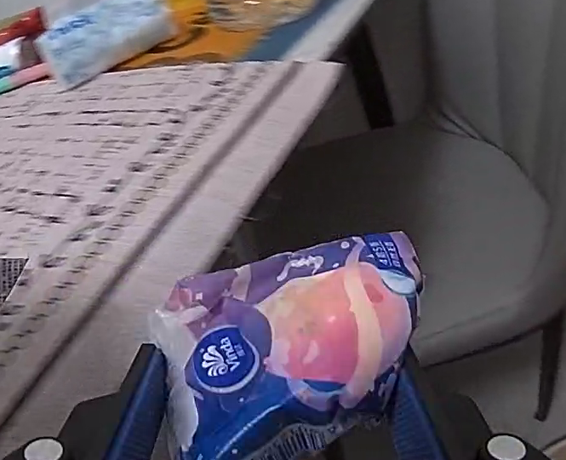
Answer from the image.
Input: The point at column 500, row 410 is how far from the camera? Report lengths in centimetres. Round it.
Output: 88 centimetres
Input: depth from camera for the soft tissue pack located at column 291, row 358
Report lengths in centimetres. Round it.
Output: 10 centimetres
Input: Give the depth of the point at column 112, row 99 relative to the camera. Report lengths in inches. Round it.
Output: 18 inches
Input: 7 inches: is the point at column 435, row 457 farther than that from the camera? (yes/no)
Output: no
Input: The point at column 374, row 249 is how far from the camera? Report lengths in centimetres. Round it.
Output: 13 centimetres
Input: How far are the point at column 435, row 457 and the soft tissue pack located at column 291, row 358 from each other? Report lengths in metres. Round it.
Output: 0.04 metres
